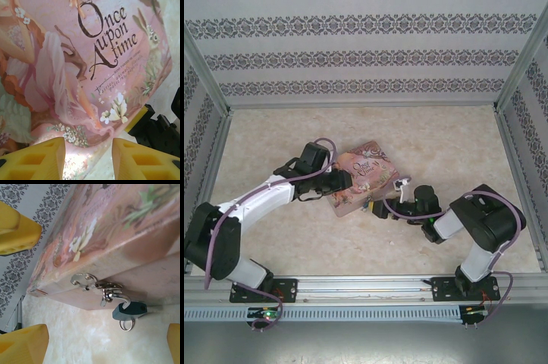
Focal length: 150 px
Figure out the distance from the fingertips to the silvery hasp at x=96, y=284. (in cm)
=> around 3.1 centimeters
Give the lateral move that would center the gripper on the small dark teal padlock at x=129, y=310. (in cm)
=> 1.8 centimeters to the right
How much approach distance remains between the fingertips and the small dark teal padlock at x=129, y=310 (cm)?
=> around 2.8 centimeters
